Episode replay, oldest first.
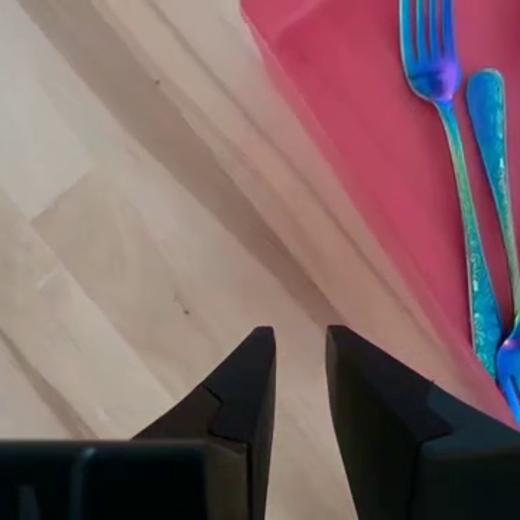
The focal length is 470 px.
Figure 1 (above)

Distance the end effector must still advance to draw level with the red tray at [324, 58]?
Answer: 6 inches.
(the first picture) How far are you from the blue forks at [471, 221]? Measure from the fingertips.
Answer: 6 inches.
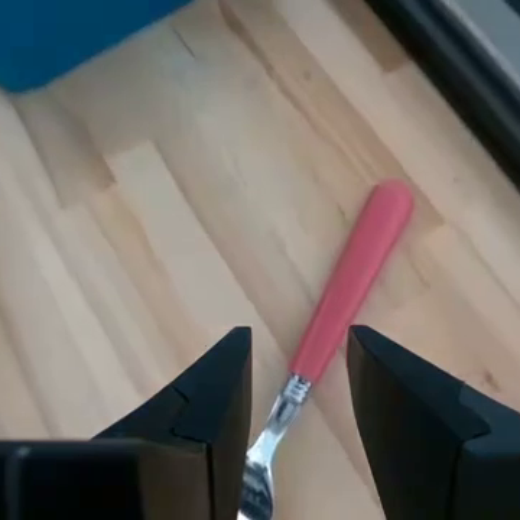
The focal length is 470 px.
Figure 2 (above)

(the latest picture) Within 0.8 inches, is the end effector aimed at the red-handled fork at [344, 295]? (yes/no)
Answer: No.
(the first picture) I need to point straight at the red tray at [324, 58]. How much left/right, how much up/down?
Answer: Right: 1 inch, then up: 3 inches.
